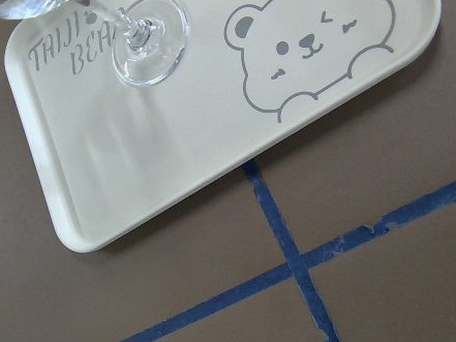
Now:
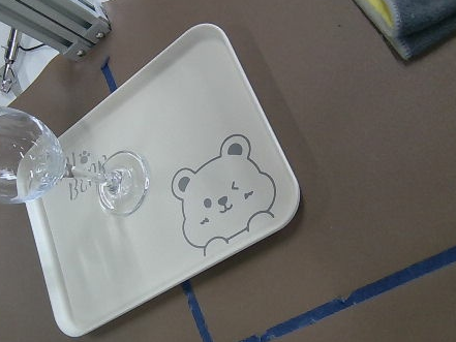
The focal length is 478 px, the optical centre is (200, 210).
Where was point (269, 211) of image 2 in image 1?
[384, 44]
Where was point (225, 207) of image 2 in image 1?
[312, 49]
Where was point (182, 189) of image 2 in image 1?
[241, 35]
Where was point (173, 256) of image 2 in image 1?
[229, 130]
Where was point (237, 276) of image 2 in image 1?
[332, 145]
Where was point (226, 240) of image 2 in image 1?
[315, 95]
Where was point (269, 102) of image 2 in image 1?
out of view
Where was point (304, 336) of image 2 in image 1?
[448, 218]
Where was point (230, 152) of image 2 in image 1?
out of view
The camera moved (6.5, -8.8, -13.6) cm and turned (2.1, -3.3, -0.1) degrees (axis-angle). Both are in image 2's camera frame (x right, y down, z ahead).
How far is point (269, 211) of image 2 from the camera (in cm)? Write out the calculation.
In image 1: (384, 44)
Lens distortion: small
With the camera's turn undone = (384, 44) rotated by (-2.1, 3.3, 0.1) degrees = (414, 60)
Parallax in y = 60 − 211 = -151 px
Pixels from centre = 60 − 210 = -150 px
Depth = (focal length × move down − pixels from centre × move ahead) ÷ parallax = (478 × (-8.8) − (-150) × (-13.6)) ÷ (-151) = (-4206.4 − 2040) ÷ (-151) = -6246.4 ÷ (-151) = 41.4 cm
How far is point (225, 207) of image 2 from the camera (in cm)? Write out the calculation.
In image 1: (312, 49)
Lens distortion: small
With the camera's turn undone = (312, 49) rotated by (-2.1, 3.3, 0.1) degrees = (340, 66)
Parallax in y = 66 − 207 = -141 px
Pixels from centre = 66 − 210 = -144 px
Depth = (focal length × move down − pixels from centre × move ahead) ÷ parallax = (478 × (-8.8) − (-144) × (-13.6)) ÷ (-141) = (-4206.4 − 1958.4) ÷ (-141) = -6164.8 ÷ (-141) = 43.7 cm
